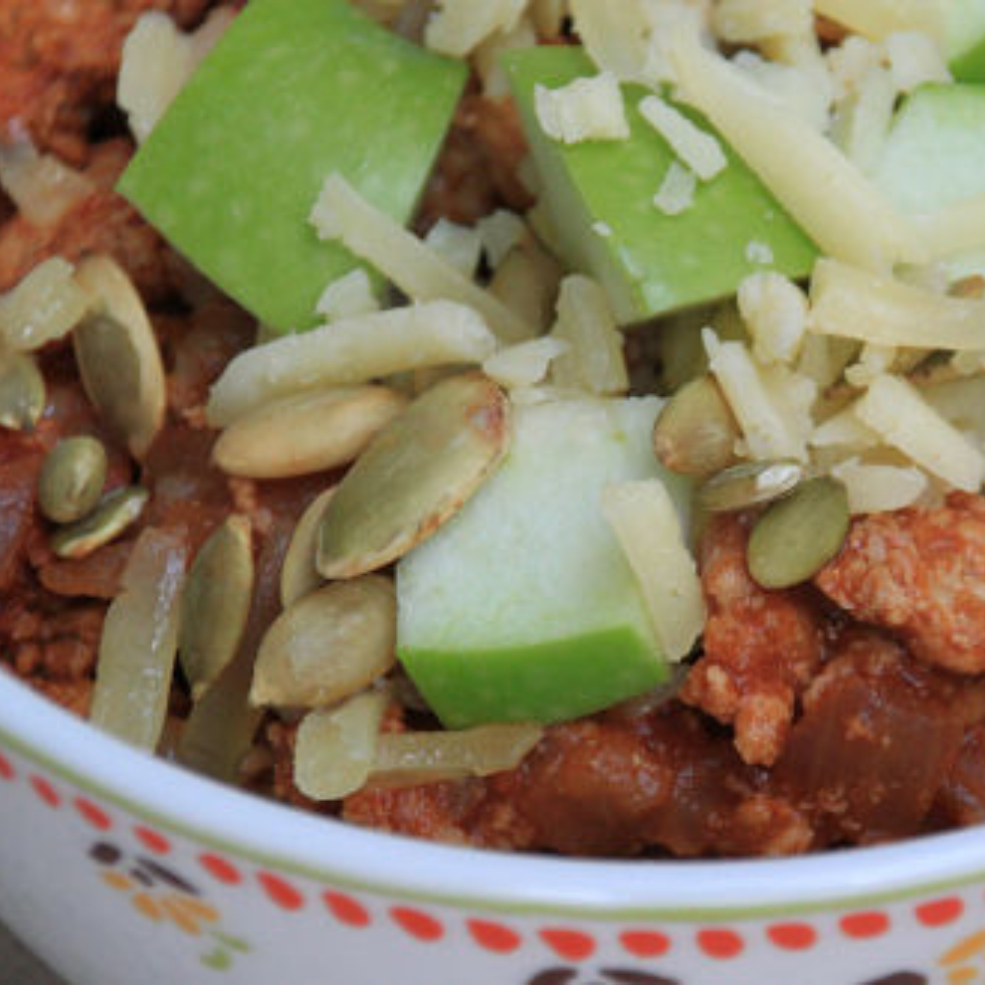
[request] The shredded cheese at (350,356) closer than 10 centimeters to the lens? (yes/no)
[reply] no
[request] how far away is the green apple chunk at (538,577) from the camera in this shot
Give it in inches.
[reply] Its depth is about 8.9 inches.
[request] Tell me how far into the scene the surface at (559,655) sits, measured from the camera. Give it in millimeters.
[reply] Roughly 222 millimeters from the viewpoint.
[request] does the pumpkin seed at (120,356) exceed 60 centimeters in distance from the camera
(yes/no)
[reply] no
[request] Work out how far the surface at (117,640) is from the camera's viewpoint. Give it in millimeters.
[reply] 233 millimeters or so.
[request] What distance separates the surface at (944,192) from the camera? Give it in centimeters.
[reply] It's roughly 24.4 centimeters from the lens.
